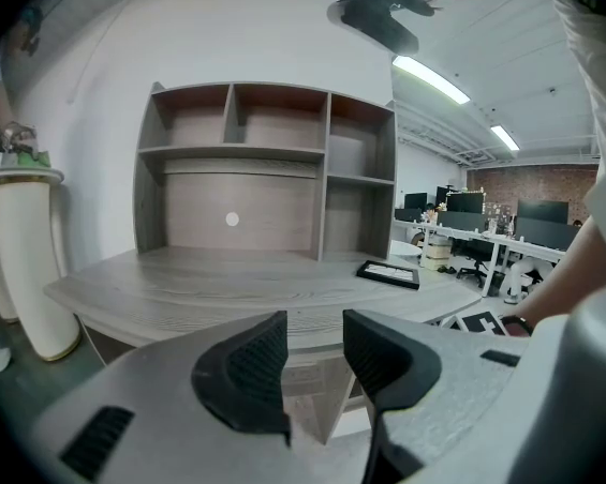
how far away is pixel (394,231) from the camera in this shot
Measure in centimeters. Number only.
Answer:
367.2
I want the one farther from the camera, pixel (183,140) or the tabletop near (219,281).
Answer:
pixel (183,140)
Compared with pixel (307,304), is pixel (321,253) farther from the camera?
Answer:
yes
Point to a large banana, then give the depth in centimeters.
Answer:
can't see any large banana
